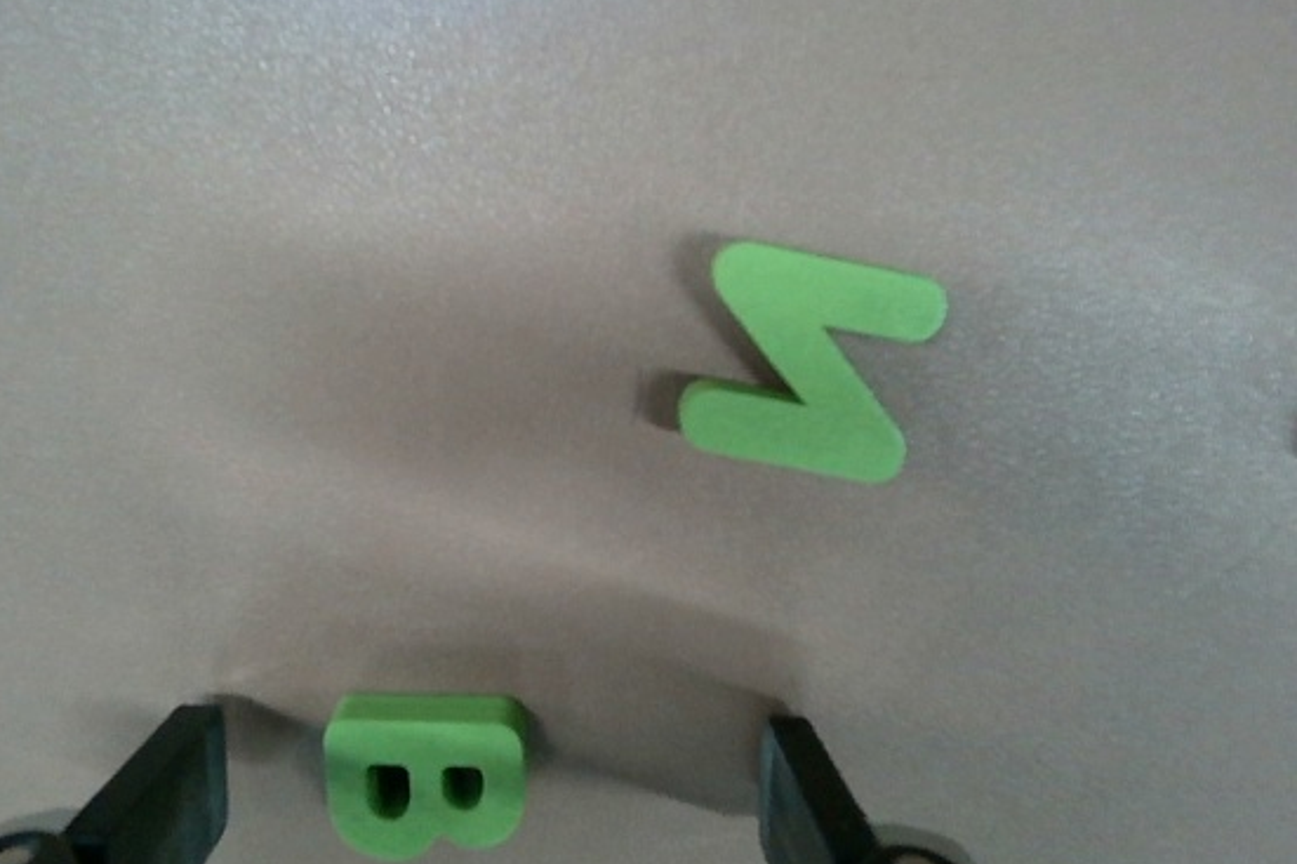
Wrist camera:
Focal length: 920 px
I need the width of the small green letter seen at (420,768). Answer in a sentence. Width-wise, the small green letter seen at (420,768) comes in at 3.1 cm.
